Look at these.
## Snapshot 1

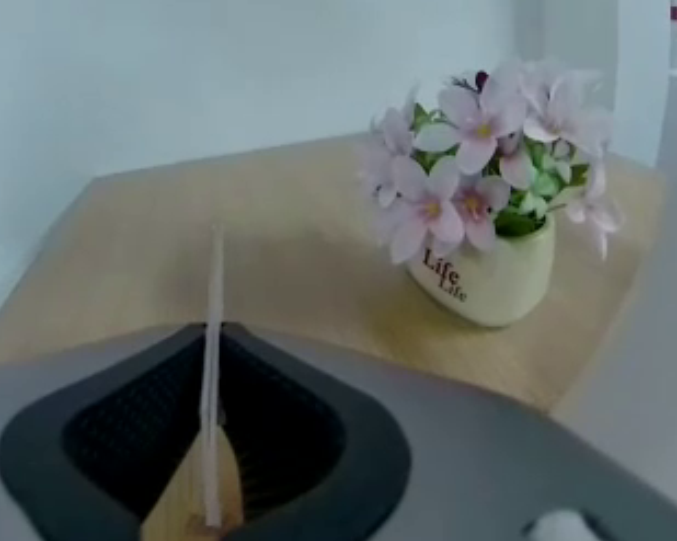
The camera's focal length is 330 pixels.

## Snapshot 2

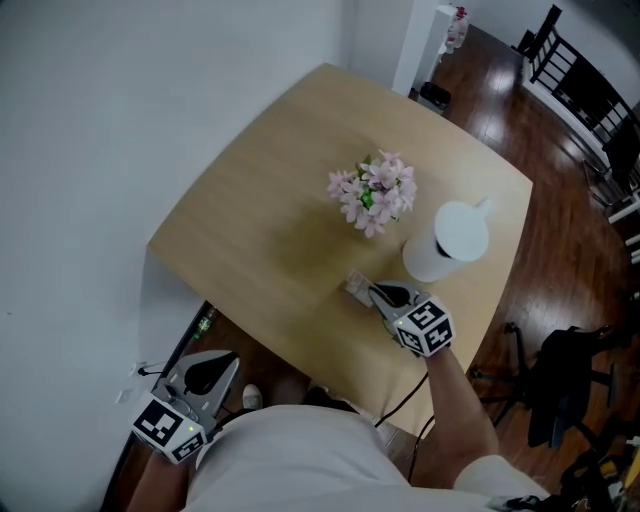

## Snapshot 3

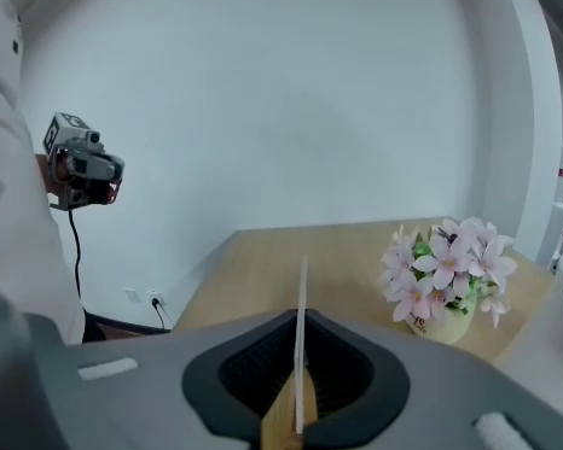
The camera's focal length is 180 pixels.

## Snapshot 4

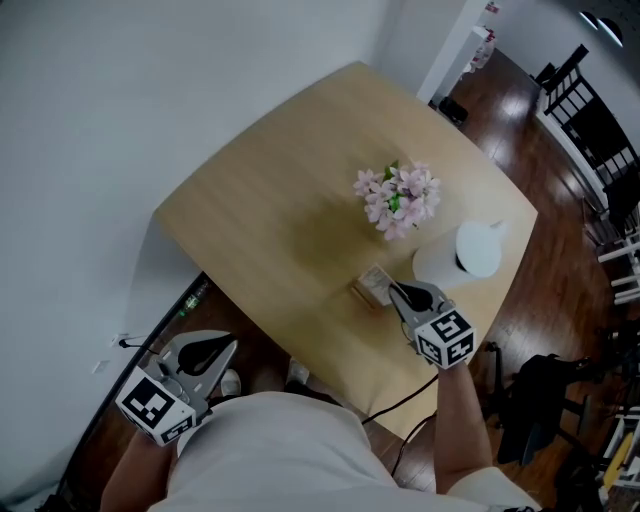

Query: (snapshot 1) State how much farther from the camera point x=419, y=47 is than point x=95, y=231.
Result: The extra depth of point x=419, y=47 over point x=95, y=231 is 0.282 m.
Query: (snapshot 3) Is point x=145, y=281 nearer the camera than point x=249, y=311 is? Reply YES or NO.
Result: NO
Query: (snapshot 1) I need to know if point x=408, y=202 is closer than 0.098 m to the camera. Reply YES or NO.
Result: NO
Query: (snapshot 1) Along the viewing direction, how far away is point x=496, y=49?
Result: The distance from the camera to point x=496, y=49 comes out to 0.780 m.
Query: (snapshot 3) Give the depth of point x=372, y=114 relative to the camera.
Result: Looking through the camera, point x=372, y=114 is about 0.552 m away.
